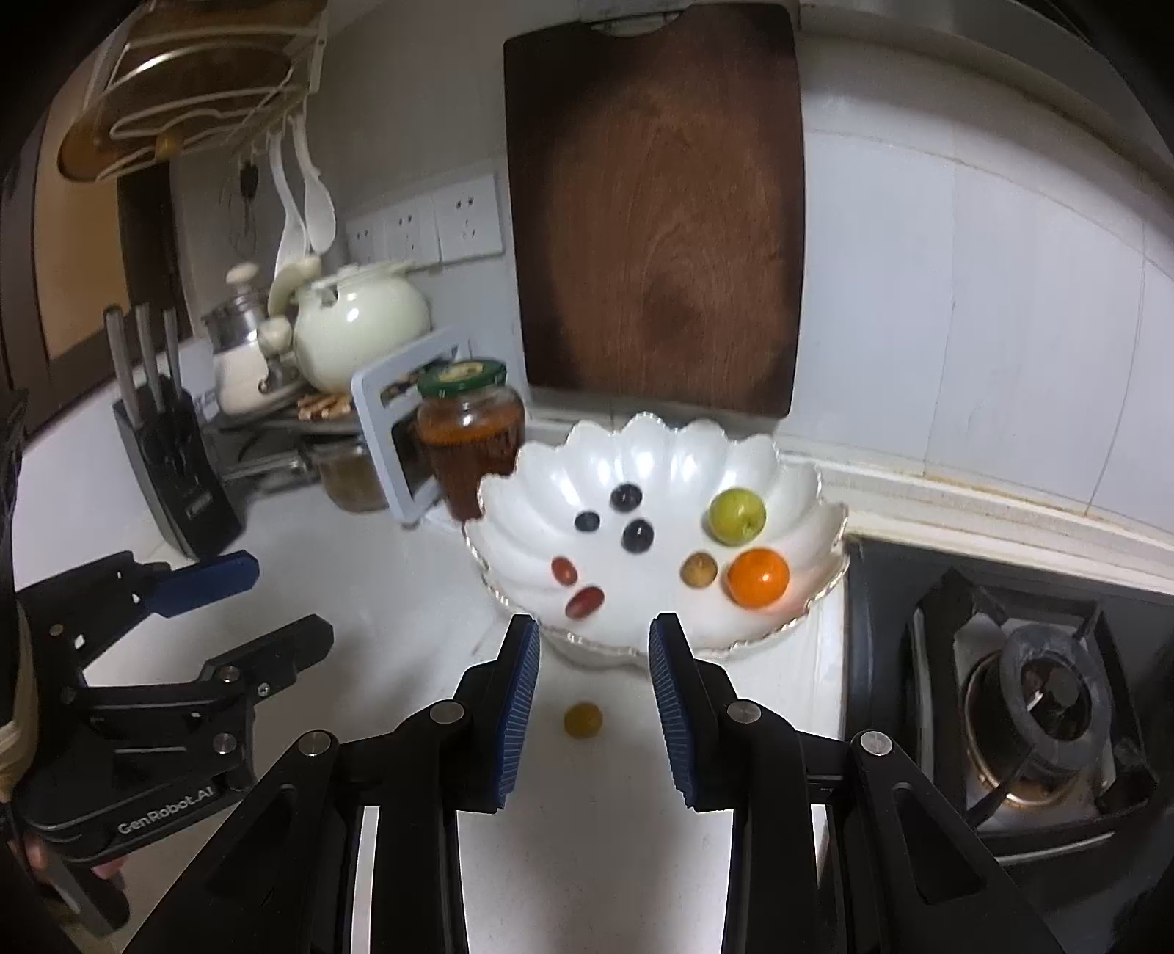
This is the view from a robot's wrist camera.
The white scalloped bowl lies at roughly 14.3 inches from the camera.
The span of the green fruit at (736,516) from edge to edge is 1.9 inches.
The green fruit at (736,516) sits 13.8 inches from the camera.
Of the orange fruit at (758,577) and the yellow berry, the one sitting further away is the orange fruit.
